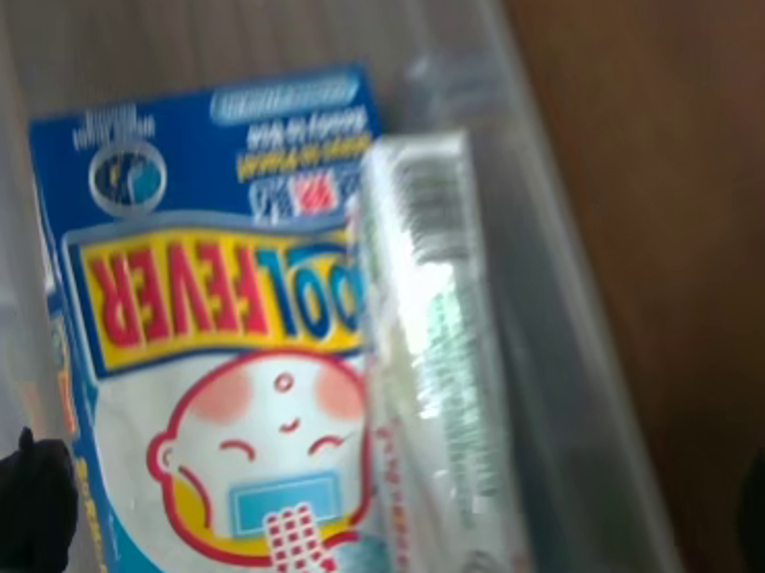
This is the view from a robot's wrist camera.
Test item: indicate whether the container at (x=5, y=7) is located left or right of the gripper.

left

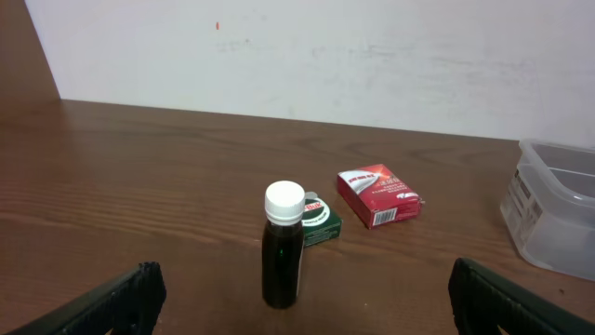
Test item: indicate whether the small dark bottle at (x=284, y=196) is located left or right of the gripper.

left

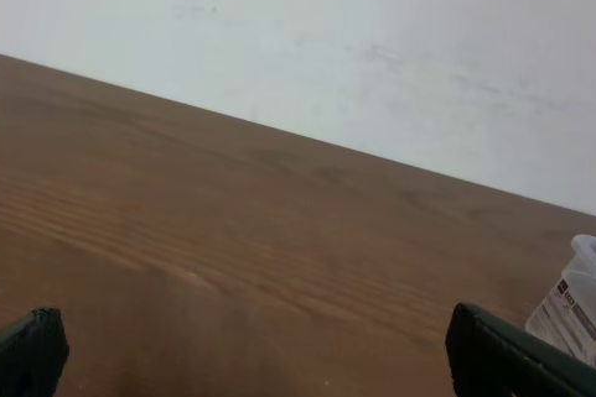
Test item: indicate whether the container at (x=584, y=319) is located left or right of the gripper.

right

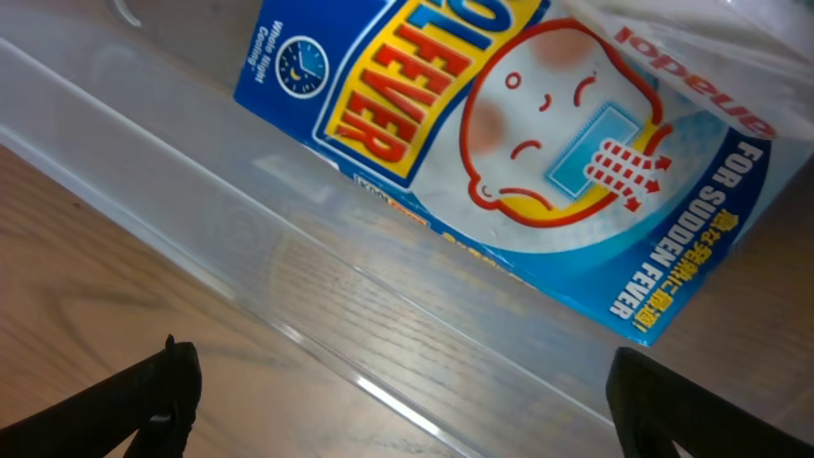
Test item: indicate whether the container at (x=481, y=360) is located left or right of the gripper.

right

